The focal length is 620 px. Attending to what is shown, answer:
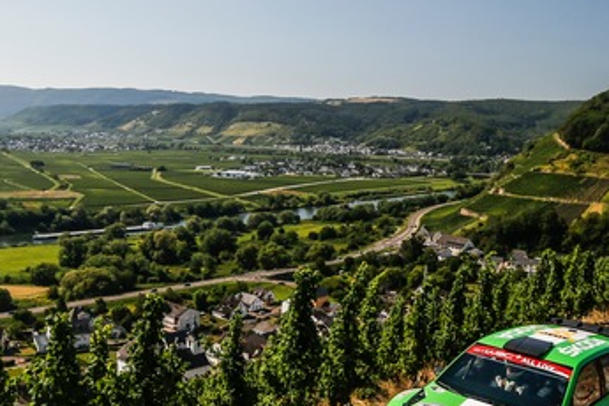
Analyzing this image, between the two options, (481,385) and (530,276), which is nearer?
(481,385)

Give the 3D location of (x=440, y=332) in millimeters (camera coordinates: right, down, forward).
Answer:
(3978, 4005, 19520)

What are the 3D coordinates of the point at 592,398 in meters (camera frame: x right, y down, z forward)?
(4.20, 2.96, 9.96)

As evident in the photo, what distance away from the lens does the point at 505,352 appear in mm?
10389

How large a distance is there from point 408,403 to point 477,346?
5.76ft

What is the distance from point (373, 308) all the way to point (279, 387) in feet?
13.7

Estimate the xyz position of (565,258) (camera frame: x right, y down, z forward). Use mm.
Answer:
(10751, 2483, 28338)

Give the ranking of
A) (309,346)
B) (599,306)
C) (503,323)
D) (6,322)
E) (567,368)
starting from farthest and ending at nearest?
(6,322), (599,306), (503,323), (309,346), (567,368)

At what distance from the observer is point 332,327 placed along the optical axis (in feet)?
50.8

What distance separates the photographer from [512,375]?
9.87 m

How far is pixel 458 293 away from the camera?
2088 centimetres

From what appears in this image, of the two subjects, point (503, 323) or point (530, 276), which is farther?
point (530, 276)

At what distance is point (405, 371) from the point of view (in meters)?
17.5

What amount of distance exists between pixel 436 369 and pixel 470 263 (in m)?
6.07

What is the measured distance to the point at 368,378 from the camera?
626 inches

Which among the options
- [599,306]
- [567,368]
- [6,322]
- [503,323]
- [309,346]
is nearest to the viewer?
[567,368]

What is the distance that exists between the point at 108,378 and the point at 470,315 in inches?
500

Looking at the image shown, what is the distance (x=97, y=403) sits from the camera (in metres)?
9.87

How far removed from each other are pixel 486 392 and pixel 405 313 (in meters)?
12.1

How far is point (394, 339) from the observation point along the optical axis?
777 inches

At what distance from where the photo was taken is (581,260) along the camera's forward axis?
28026 millimetres

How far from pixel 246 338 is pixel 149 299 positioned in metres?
56.1

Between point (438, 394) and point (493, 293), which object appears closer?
point (438, 394)
